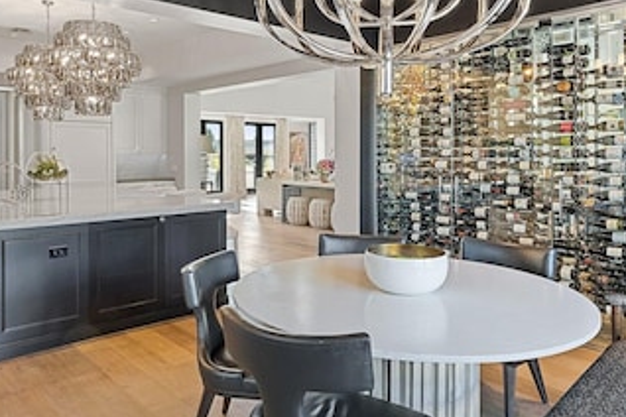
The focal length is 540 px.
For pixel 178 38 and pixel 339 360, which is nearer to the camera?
pixel 339 360

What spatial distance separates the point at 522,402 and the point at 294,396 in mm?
1856

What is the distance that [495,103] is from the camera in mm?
3798

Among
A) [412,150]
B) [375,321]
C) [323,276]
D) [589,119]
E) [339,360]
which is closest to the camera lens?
[339,360]

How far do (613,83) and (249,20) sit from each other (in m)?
2.31

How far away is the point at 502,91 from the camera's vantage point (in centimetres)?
374

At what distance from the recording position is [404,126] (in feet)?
14.5

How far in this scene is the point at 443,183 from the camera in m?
4.19

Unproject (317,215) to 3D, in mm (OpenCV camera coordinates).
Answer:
(68, 75, 8659)

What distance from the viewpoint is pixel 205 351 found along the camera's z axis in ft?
6.97

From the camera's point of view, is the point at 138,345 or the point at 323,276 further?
the point at 138,345

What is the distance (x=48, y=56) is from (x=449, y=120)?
3.45 m

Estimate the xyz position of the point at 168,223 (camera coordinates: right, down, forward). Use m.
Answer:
(-1.08, 0.09, 4.00)

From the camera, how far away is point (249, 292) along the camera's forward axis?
6.60 ft

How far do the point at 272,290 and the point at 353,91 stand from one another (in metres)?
2.97

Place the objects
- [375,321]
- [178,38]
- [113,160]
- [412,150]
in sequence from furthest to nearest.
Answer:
[113,160]
[178,38]
[412,150]
[375,321]

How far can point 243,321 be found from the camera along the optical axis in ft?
4.72

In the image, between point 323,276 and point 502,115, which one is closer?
point 323,276

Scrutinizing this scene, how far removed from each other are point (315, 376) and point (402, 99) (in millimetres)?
3412

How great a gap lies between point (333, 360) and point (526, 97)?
2.92 metres

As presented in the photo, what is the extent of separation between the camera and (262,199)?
1053cm

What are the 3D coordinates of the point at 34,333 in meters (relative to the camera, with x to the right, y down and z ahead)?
(-1.76, 0.77, 3.42)

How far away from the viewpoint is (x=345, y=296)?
6.51 ft
